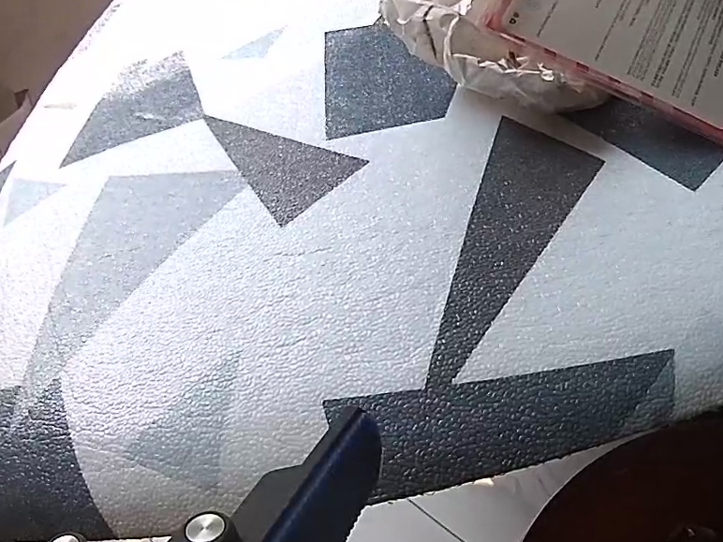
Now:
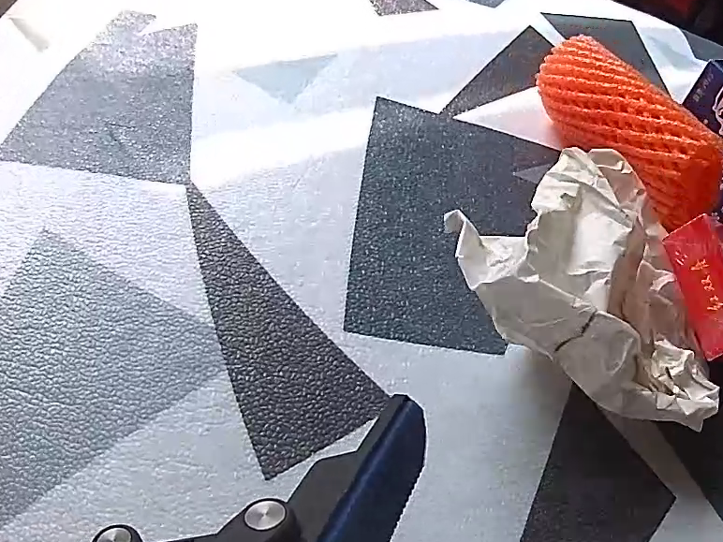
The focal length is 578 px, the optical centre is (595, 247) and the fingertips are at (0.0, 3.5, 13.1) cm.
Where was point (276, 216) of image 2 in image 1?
[269, 108]
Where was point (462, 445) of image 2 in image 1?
[420, 170]
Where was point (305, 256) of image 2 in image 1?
[292, 117]
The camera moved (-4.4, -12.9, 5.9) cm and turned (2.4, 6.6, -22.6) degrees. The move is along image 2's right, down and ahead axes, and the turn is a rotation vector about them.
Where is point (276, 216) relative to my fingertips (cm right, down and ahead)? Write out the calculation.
Same point in image 1: (269, 108)
Lens distortion: too large to triangulate
Depth ≈ 21.2 cm
Right of the camera ≈ -13.1 cm
Down from the camera ≈ -1.3 cm
From the fingertips = (right, down, depth) − fingertips = (-13.1, -1.3, 21.2) − (0.0, 3.5, 13.1) = (-13.1, -4.8, 8.1) cm
Is that point where the fingertips would close? no
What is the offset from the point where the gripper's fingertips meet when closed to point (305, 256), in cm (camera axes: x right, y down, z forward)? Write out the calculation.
Same point in image 1: (292, 117)
Lens distortion: too large to triangulate
Depth ≈ 20.8 cm
Right of the camera ≈ -11.4 cm
Down from the camera ≈ 0.3 cm
From the fingertips = (right, down, depth) − fingertips = (-11.4, 0.3, 20.8) − (0.0, 3.5, 13.1) = (-11.4, -3.2, 7.7) cm
Is that point where the fingertips would close? no
